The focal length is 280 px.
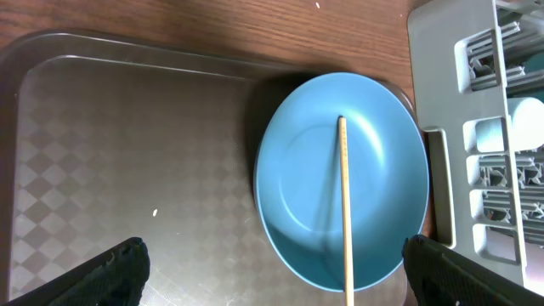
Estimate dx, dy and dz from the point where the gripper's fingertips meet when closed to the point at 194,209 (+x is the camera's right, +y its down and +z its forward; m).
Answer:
(-0.070, 0.016, 0.148)

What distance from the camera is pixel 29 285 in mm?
193

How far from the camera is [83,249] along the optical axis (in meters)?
0.207

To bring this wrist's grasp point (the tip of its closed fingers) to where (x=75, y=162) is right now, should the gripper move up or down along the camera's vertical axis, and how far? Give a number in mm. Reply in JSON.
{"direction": "up", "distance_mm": 27}

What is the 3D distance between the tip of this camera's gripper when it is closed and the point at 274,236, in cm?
15.0

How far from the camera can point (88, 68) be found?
0.711ft

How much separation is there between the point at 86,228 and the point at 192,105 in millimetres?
128

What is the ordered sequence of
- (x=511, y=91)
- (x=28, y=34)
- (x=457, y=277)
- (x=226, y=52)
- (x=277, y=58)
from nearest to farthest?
(x=457, y=277), (x=28, y=34), (x=226, y=52), (x=277, y=58), (x=511, y=91)

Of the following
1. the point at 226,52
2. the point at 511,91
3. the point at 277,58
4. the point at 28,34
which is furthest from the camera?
the point at 511,91

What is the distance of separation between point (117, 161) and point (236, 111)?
111 mm

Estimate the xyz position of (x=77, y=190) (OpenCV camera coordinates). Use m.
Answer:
(-0.150, 0.028, 0.208)

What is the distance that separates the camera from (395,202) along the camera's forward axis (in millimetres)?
309

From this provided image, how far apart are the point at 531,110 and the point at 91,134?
1.421 feet

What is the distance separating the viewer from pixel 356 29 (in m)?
0.338

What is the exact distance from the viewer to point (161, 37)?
242mm

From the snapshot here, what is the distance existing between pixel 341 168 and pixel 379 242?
8.9 cm

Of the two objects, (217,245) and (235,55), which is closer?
(217,245)

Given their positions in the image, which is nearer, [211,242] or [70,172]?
[70,172]

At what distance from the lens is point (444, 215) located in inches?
13.68

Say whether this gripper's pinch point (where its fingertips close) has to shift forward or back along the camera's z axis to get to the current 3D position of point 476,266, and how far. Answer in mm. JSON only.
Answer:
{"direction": "back", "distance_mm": 23}

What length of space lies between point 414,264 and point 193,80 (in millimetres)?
226

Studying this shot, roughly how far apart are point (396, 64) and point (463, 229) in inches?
8.73

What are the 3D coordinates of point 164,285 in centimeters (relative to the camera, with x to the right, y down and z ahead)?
(-9.2, 11.0, 22.9)

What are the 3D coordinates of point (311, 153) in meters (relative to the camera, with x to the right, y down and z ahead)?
(0.039, 0.000, 0.294)

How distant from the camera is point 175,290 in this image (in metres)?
0.232

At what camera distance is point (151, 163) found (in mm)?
231
